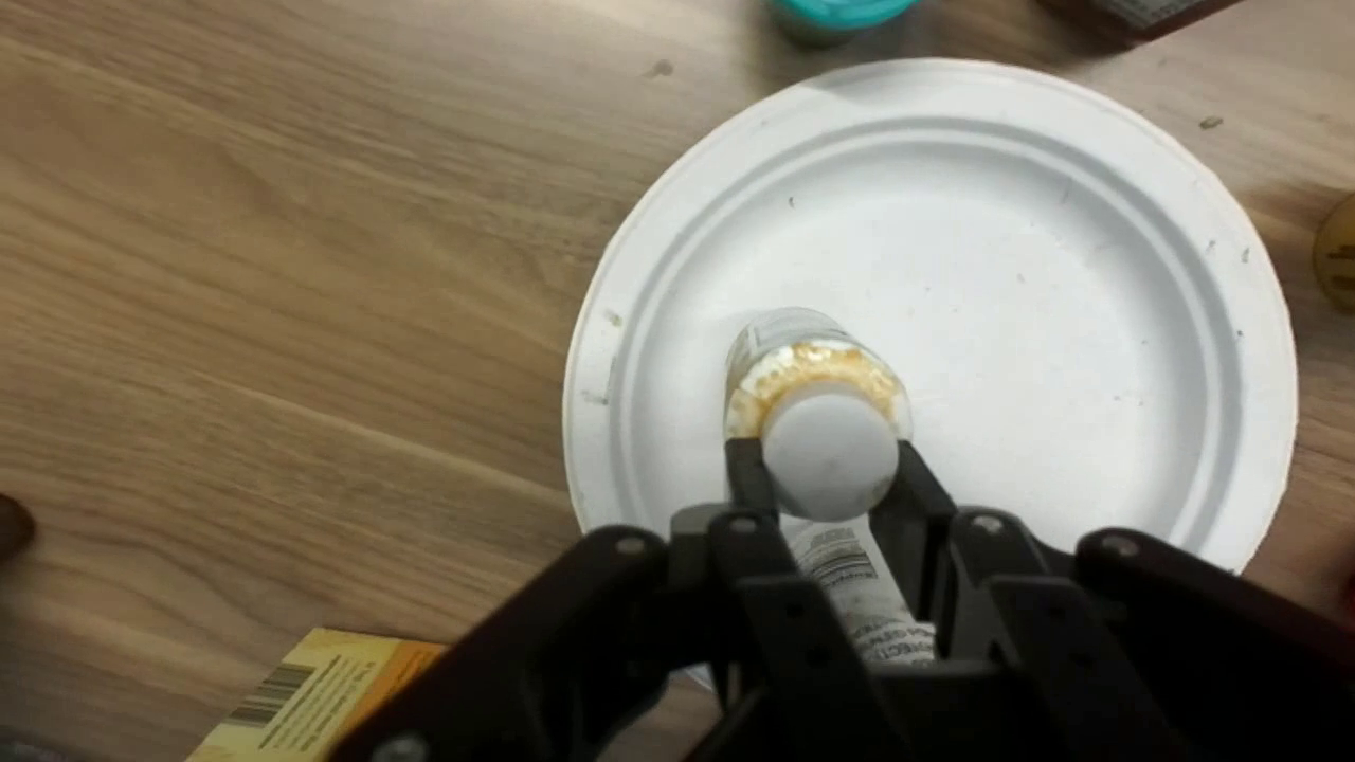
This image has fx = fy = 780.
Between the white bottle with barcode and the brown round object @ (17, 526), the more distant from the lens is the brown round object.
